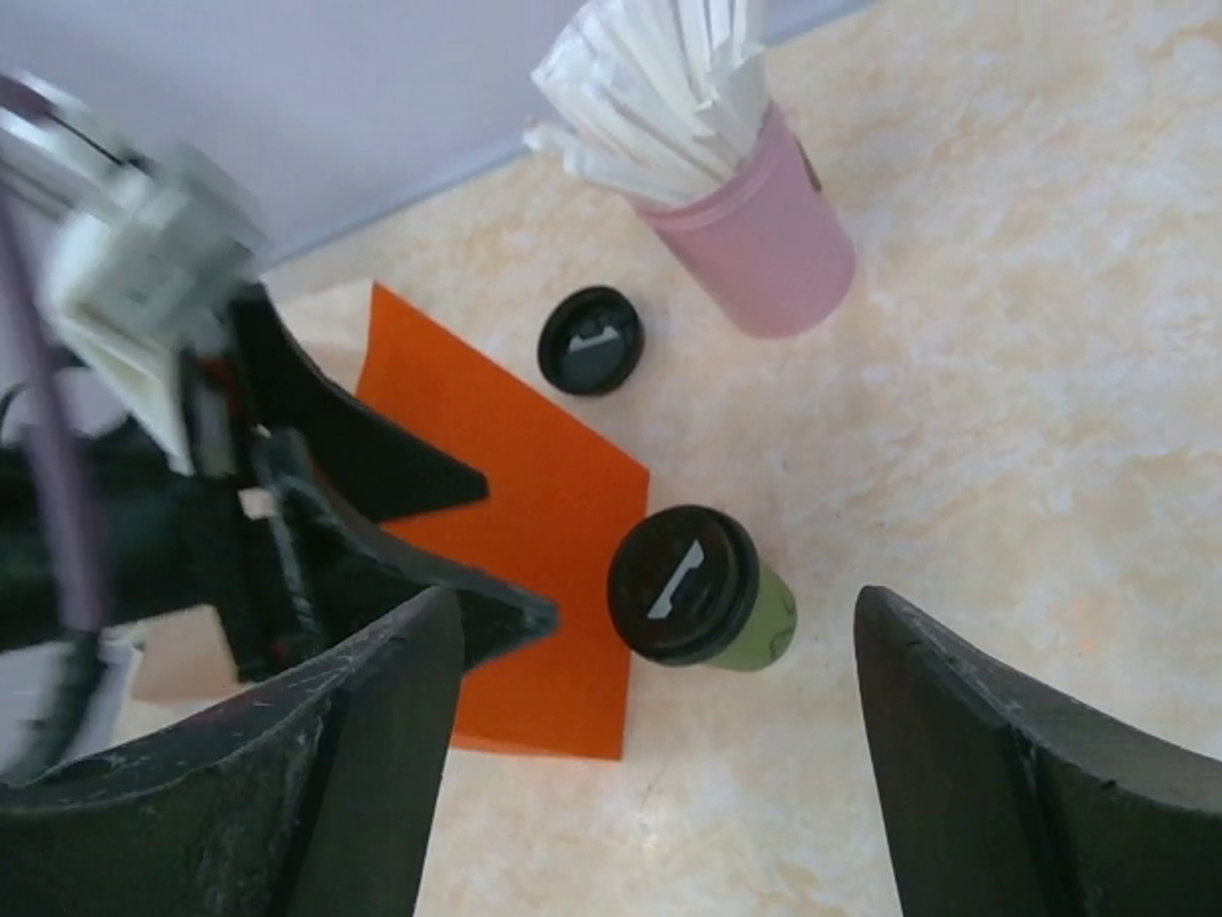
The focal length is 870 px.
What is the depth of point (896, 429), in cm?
56.5
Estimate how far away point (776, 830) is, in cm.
50.9
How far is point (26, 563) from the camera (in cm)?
22.5
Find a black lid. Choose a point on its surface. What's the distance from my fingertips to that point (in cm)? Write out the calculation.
Where the fingertips would meet: pixel (657, 603), depth ≈ 14.9 cm
Black lid: pixel (595, 329), depth ≈ 71.0 cm
Forward = object depth - fingertip depth = 71.0 - 14.9 = 56.1 cm
Right of the fingertips ≈ -6.6 cm
Down from the fingertips ≈ -14.7 cm
Total distance = √(forward² + right² + down²) = √(56.1² + (-6.6)² + (-14.7)²) = 58.4 cm
